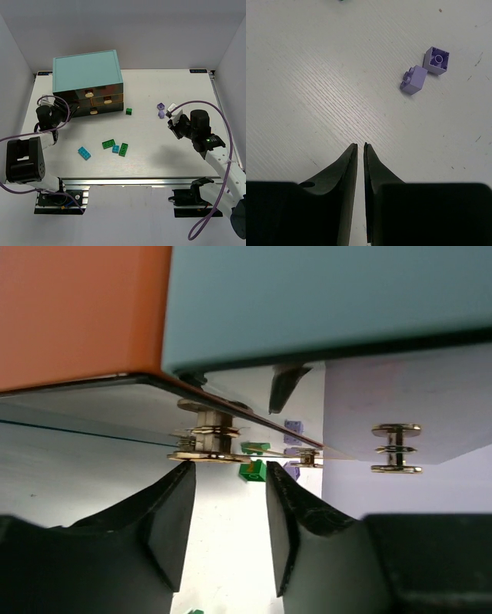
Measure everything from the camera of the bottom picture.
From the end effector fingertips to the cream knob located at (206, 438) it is 3cm.
